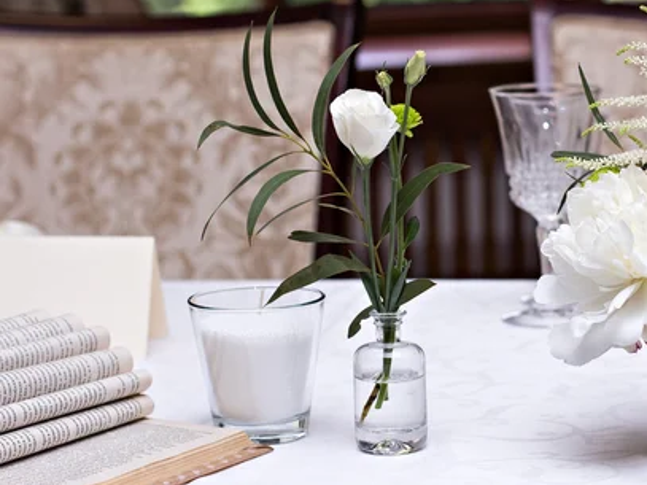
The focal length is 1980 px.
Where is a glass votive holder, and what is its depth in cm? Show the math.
Position in the image: (259, 358)
Opposite edges: (247, 288), (274, 444)
Span in pixels = sqrt((274 - 247)**2 + (444 - 288)**2) = 158 px
Real span ~ 9.9 cm
Depth = focal length * real span / span in pixels = 1980 * 9.9 / 158 = 124.1 cm
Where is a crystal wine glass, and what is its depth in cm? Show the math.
Position in the image: (538, 169)
Opposite edges: (538, 325), (541, 86)
Span in pixels = sqrt((541 - 538)**2 + (325 - 86)**2) = 239 px
Real span ~ 19.3 cm
Depth = focal length * real span / span in pixels = 1980 * 19.3 / 239 = 159.9 cm
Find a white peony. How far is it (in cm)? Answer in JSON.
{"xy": [622, 261], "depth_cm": 111.0}
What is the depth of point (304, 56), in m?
2.185
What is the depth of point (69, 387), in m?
1.238
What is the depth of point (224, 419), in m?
1.254
